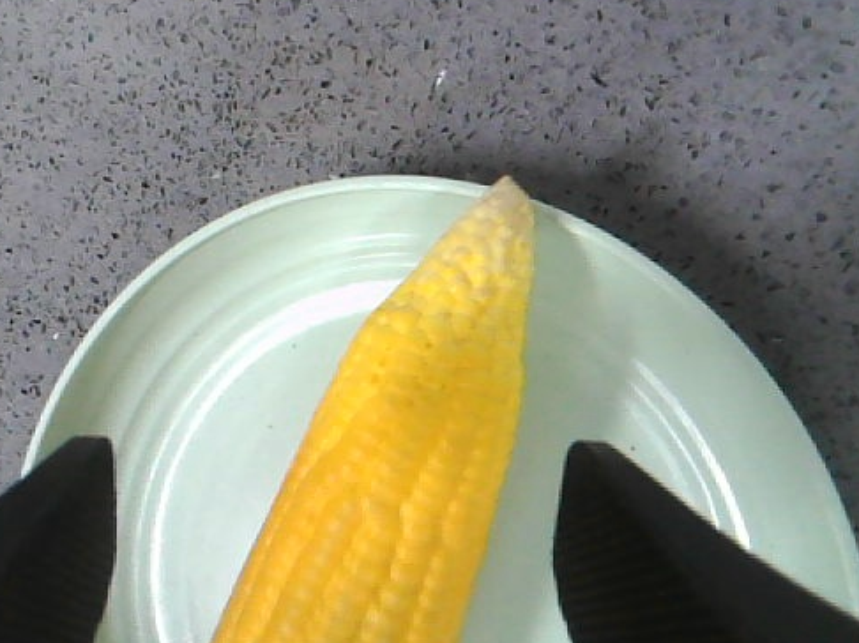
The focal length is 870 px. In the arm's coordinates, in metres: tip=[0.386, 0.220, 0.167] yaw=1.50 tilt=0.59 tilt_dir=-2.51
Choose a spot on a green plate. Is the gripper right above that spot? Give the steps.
Green plate: pixel (204, 373)
Where the gripper would land: (443, 466)
Error right in the image: about -0.072 m
Error up in the image: about 0.015 m
Image right, in the arm's axes = (cos(yaw), sin(yaw)) = (cos(1.50), sin(1.50)) = (0.071, 0.997)
Image up, in the arm's axes = (-sin(yaw), cos(yaw)) = (-0.997, 0.071)
Move = error right * image right + error up * image up = -0.072 * (0.071, 0.997) + 0.015 * (-0.997, 0.071) = (-0.020, -0.071) m
New position = tip + move = (0.386, 0.220) + (-0.020, -0.071) = (0.366, 0.149) m
Distance to move = sqrt((-0.020)^2 + (-0.071)^2) = 0.074 m
Lined up (within 0.02 m)? 0.074 >= 0.02, so no
